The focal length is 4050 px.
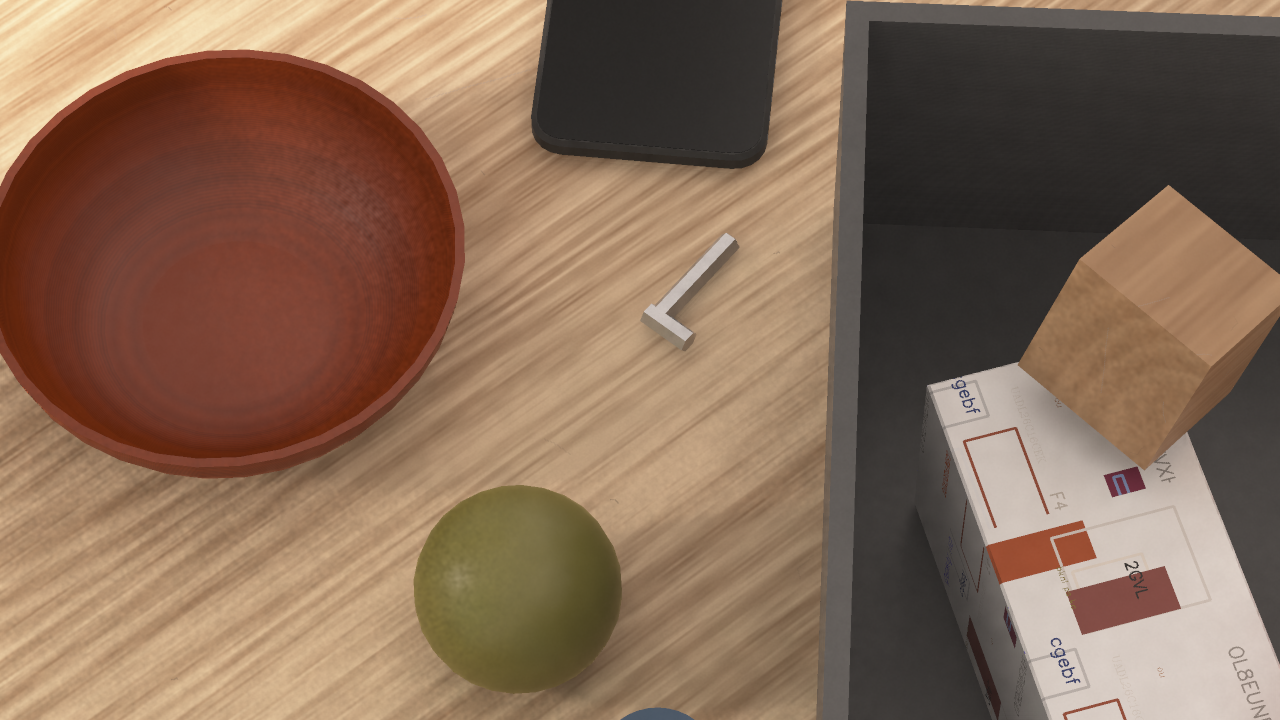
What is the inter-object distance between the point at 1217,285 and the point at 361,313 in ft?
0.953

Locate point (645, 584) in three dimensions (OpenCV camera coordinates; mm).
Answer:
(2, 69, 1253)

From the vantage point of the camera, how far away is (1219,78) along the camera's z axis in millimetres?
1228

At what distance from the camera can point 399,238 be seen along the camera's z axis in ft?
4.249

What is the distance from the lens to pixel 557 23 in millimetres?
1345

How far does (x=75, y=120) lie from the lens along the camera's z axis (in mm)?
1287

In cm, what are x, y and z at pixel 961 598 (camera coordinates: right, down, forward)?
(9.7, 7.2, 122.5)

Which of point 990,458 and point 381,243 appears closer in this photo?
point 990,458

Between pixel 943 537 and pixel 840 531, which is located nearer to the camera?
pixel 840 531

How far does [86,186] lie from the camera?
51.14 inches

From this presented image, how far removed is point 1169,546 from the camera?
1169 mm

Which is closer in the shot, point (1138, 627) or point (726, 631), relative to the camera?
point (1138, 627)

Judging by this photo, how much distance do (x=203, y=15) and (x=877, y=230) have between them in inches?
9.44

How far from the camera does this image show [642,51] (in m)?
1.340

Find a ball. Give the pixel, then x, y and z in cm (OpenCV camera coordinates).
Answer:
(517,589), at (-3.6, 6.7, 118.7)

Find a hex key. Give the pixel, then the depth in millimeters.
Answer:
[686, 291], 1297 millimeters

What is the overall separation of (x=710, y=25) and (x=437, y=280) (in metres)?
0.141

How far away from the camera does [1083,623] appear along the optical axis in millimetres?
1157

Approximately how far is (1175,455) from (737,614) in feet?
0.495
